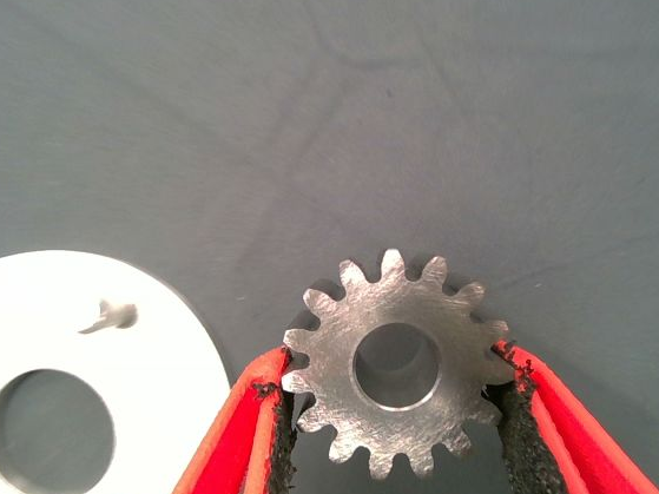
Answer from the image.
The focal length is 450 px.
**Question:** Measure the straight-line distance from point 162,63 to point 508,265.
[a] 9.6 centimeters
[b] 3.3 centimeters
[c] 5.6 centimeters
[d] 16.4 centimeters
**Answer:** [d] 16.4 centimeters

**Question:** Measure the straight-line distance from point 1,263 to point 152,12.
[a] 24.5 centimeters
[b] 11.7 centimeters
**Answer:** [b] 11.7 centimeters

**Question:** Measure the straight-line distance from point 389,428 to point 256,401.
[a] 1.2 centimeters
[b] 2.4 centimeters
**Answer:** [b] 2.4 centimeters

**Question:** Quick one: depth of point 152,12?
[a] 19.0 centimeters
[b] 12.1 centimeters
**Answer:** [a] 19.0 centimeters

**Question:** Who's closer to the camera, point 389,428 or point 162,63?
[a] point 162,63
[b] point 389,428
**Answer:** [b] point 389,428

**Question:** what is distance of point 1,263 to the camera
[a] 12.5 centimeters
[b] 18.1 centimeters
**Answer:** [b] 18.1 centimeters

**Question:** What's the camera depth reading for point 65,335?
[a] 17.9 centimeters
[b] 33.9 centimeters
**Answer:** [a] 17.9 centimeters

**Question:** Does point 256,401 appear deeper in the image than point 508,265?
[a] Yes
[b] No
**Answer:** [b] No

